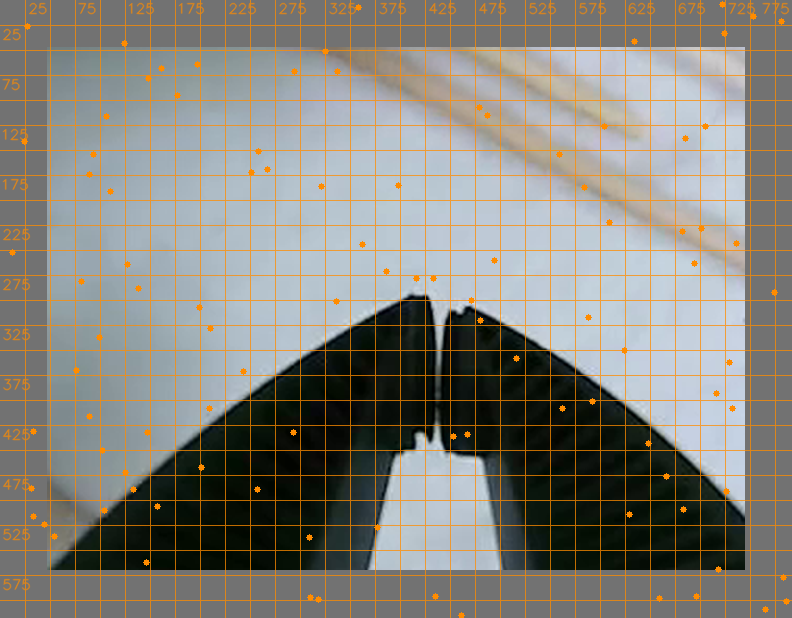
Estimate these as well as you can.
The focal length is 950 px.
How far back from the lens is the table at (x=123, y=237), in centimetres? 20.1 centimetres
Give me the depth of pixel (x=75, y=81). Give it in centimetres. 19.3 centimetres
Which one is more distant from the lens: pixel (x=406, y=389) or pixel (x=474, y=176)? Pixel (x=474, y=176)
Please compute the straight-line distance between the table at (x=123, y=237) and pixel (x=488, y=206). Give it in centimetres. 7.4 centimetres
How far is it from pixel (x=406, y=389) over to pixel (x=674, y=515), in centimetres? 4.2 centimetres
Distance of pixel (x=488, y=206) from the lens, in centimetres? 19.4 centimetres
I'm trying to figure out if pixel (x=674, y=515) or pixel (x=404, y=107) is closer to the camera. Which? Pixel (x=674, y=515)
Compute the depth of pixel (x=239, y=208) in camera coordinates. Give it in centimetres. 19.7 centimetres
